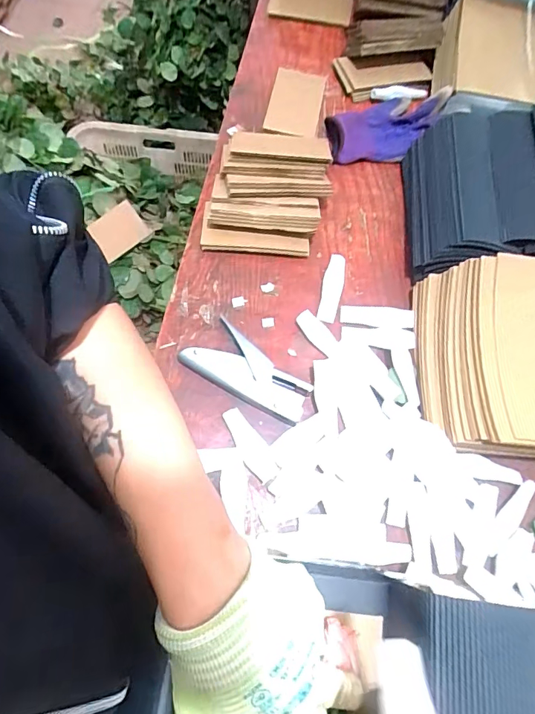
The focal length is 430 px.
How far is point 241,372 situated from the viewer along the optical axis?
1.632 feet

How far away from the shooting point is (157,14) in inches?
49.65

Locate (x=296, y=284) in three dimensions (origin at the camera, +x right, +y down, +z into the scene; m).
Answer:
(0.038, -0.095, 0.566)

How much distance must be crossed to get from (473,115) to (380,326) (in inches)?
13.04

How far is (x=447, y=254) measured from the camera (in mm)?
518

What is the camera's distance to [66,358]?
26.0cm

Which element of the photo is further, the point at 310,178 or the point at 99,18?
the point at 99,18

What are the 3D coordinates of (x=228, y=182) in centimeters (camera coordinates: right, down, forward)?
(-5.2, -23.1, 57.5)

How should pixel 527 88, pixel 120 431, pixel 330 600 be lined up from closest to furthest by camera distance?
pixel 120 431, pixel 330 600, pixel 527 88

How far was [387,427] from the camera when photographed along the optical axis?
1.619 feet

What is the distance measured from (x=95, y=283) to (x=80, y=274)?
0.064 ft

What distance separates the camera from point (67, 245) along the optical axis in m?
0.237

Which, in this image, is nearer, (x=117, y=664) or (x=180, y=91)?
(x=117, y=664)

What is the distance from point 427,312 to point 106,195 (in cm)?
67.8

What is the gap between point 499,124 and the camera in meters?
0.581

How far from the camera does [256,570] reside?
23.1 centimetres

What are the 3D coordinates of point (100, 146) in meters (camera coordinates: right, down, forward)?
(-0.508, -0.639, 1.320)

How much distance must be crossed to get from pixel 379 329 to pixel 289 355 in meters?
0.119

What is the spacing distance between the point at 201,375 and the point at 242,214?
0.219 metres

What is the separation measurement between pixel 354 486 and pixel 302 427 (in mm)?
84

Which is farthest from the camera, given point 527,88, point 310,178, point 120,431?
point 527,88

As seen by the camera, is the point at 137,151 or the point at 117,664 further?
the point at 137,151

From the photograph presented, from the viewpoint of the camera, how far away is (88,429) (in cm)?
25.2
